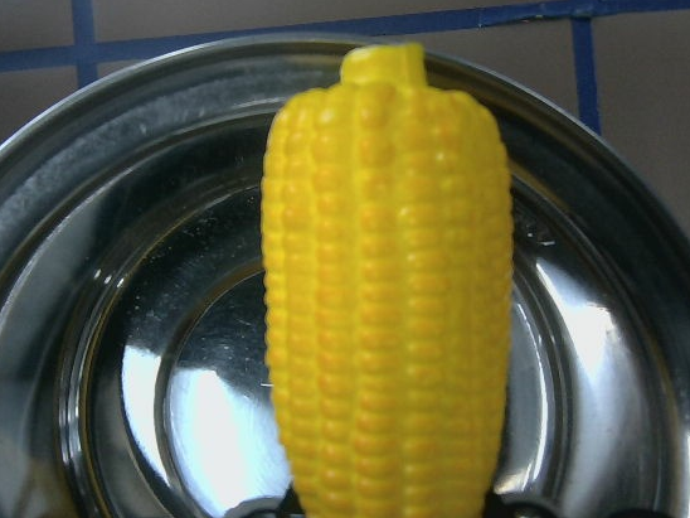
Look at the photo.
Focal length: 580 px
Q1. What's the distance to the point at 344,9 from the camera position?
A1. 28.3 centimeters

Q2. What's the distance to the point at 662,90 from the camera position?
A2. 28.6 centimeters

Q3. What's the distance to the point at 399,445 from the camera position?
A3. 11.6 centimeters

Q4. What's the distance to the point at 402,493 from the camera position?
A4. 11.7 centimeters

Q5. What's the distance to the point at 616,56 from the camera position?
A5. 28.5 centimeters

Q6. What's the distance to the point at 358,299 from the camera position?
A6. 11.3 centimeters

